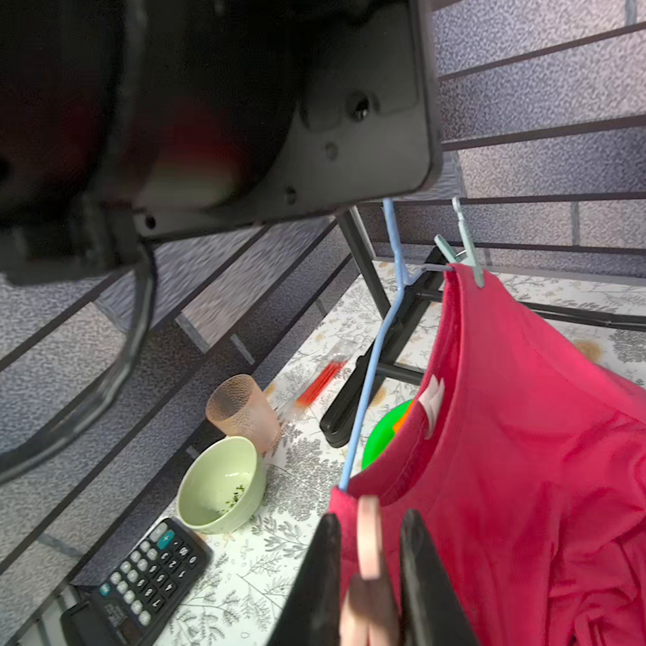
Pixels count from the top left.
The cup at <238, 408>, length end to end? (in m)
0.12 m
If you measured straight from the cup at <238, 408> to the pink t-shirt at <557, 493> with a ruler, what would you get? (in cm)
44 cm
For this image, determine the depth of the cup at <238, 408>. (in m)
0.59 m
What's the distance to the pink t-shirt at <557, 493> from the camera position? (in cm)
32 cm
